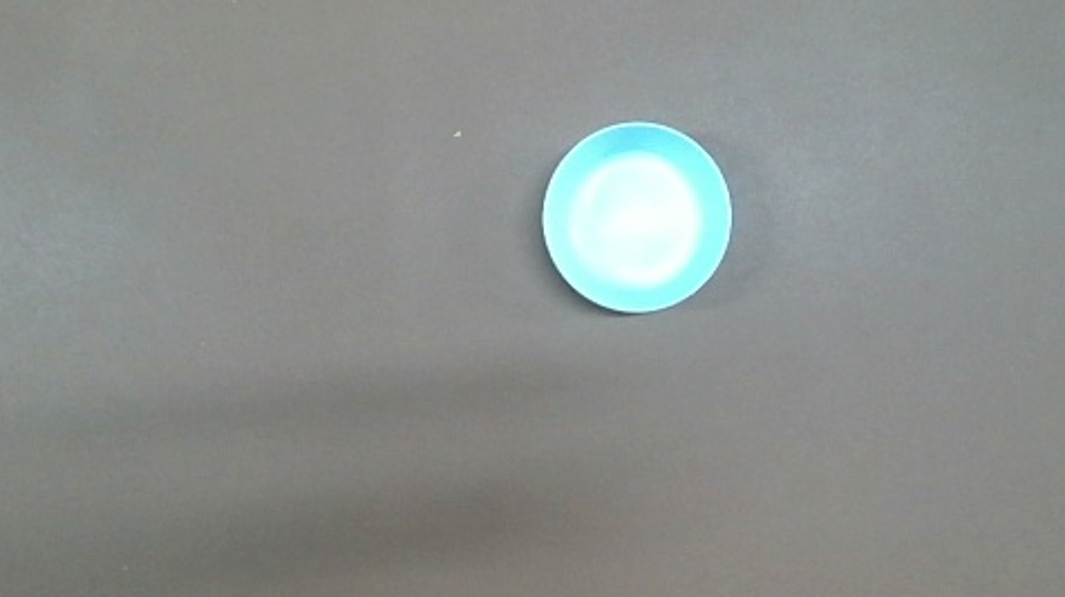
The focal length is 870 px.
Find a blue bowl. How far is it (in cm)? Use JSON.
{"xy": [636, 218], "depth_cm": 59.0}
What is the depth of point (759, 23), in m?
0.578
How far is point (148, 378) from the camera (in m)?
0.615
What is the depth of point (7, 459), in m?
0.623
